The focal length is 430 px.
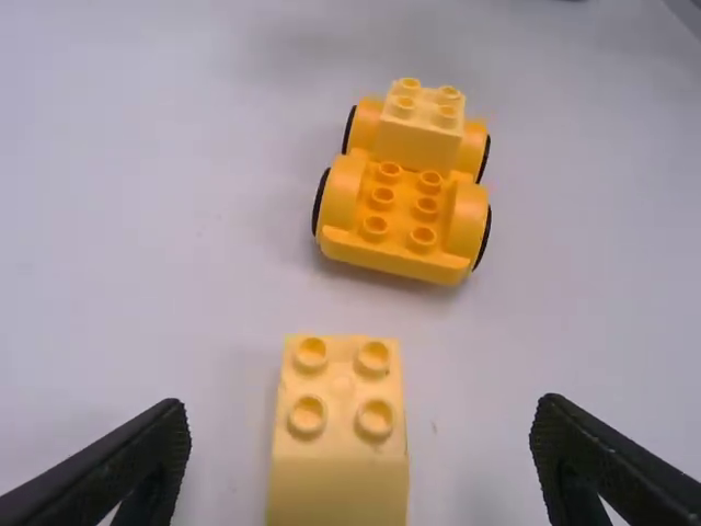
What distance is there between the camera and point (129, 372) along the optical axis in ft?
0.41

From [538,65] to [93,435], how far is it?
343mm

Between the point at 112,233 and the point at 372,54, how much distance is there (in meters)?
0.21

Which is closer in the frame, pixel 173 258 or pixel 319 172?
pixel 173 258

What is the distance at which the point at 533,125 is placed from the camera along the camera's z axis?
9.92 inches

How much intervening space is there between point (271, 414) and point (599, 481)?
0.09 m

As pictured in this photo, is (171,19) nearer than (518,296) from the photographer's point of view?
No

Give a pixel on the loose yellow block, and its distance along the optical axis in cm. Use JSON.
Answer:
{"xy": [337, 439], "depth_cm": 10.1}

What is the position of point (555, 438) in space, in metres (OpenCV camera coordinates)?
(0.039, 0.034, 0.084)

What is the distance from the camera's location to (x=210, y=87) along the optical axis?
0.23 m

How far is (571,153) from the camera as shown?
0.777ft

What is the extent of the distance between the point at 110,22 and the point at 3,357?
0.789ft

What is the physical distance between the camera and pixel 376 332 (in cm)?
14.6

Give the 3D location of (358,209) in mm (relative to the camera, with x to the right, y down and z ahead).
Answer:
(0, -20, 153)

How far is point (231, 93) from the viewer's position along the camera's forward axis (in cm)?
23.3

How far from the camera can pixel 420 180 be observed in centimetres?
16.3

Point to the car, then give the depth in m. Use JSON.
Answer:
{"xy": [400, 225], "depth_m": 0.151}

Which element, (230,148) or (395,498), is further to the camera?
(230,148)

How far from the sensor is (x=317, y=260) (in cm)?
16.3
